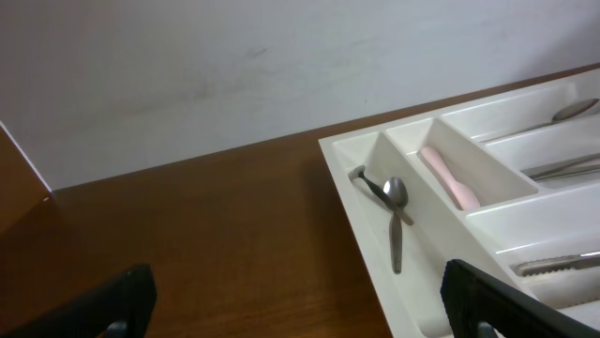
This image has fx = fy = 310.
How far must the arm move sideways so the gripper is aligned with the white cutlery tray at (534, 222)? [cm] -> 21.1cm to the right
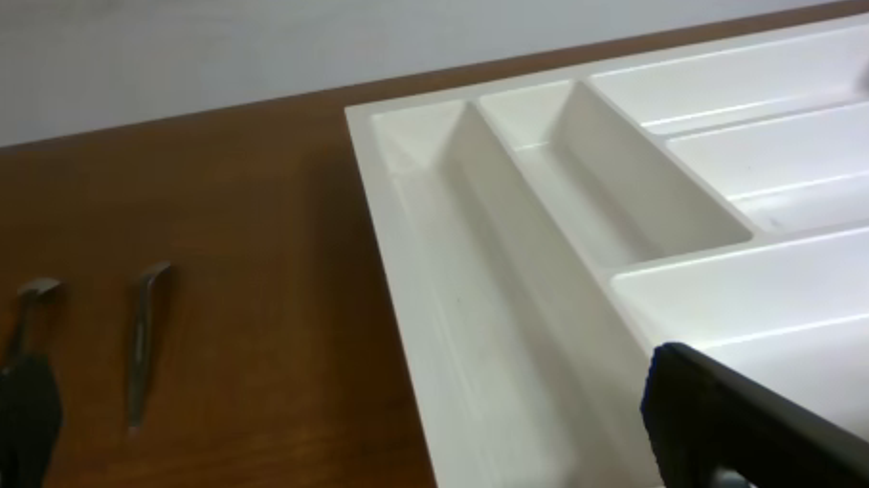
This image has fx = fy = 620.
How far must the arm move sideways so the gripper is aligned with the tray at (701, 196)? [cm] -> 17.8cm to the right
